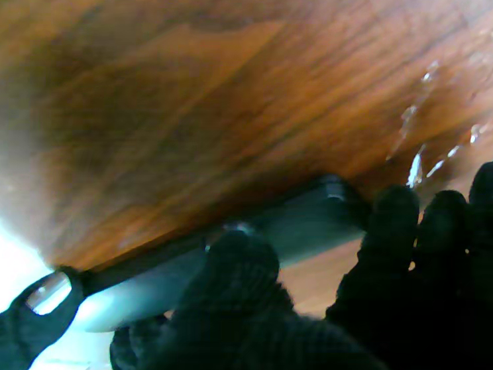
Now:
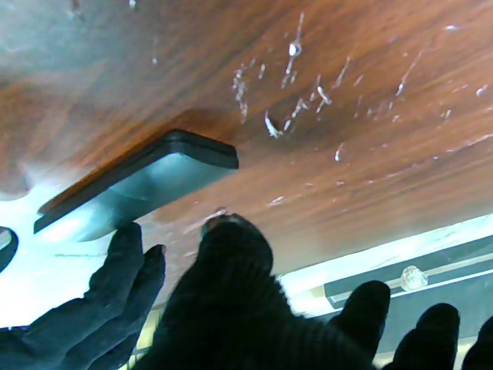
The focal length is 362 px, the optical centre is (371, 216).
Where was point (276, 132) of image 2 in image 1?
[415, 180]
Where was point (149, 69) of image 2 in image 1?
[322, 47]
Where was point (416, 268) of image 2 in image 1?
out of view
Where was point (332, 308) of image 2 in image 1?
out of view
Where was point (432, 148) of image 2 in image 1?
out of view
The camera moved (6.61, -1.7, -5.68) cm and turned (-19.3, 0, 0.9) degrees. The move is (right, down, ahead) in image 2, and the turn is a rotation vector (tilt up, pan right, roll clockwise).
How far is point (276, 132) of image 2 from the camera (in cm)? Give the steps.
Match in image 1: (415, 180)
Lens distortion: small
Without the rotation = (415, 180) rotated by (19.3, 0, -0.9) degrees = (418, 47)
Parallax in x = 418 - 276 = 142 px
Pixels from centre = 418 - 371 = 47 px
Depth = (focal length * move right - pixels from centre * move ahead) / parallax = (362 * 6.61 - 47 * (-5.68)) / 142 = (2392.82 - (-266.96)) / 142 = 2659.78 / 142 = 18.7 cm
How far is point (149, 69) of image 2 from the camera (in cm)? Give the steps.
Match in image 1: (322, 47)
Lens distortion: small
Without the rotation = (322, 47) rotated by (19.3, 0, -0.9) degrees = (304, -136)
Parallax in y = -136 - 69 = -205 px
Pixels from centre = -136 - 216 = -352 px
Depth = (focal length * move down - pixels from centre * move ahead) / parallax = (362 * (-1.7) - (-352) * (-5.68)) / (-205) = (-615.4 - 1999.36) / (-205) = -2614.76 / (-205) = 12.8 cm
